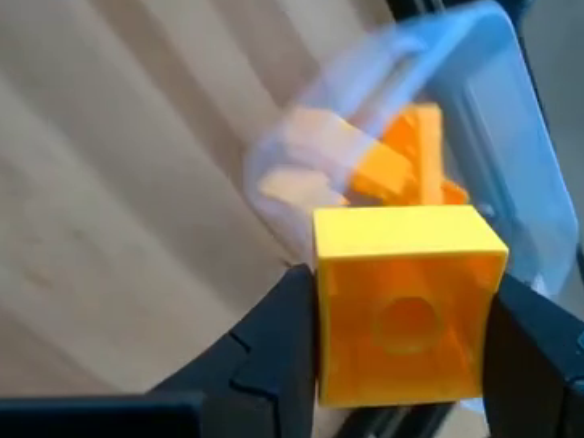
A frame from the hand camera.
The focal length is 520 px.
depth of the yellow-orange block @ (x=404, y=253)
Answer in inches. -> 3.4 inches
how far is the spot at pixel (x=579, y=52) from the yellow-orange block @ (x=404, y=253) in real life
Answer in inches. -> 85.8 inches
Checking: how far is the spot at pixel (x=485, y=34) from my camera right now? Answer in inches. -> 9.7 inches
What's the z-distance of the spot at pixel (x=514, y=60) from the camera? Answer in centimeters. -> 24.9 centimeters
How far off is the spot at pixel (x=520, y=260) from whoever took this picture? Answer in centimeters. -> 36.0 centimeters
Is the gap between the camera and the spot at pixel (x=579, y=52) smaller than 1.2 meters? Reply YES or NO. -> NO
